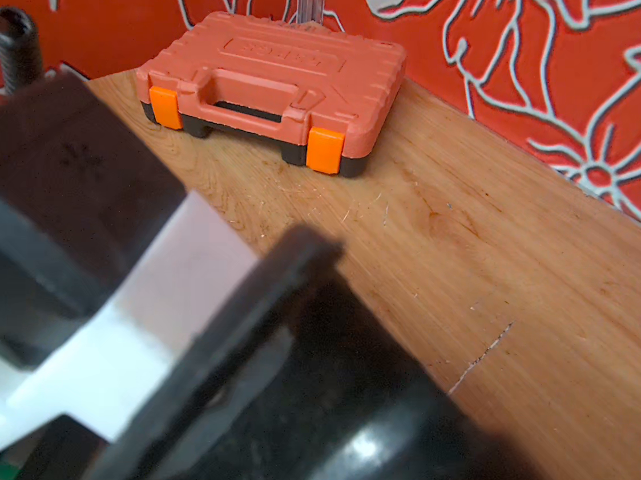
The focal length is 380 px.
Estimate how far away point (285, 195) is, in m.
0.387
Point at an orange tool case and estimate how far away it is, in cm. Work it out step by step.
Location: (269, 85)
Edges: (157, 55), (386, 116)
Apparent span = sqrt((386 - 157)**2 + (116 - 55)**2) = 237 px
Real span ~ 27.0 cm
Depth = focal length * real span / apparent span = 380 * 27.0 / 237 = 43.3 cm
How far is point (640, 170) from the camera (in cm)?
37.5
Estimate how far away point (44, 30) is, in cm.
51.1
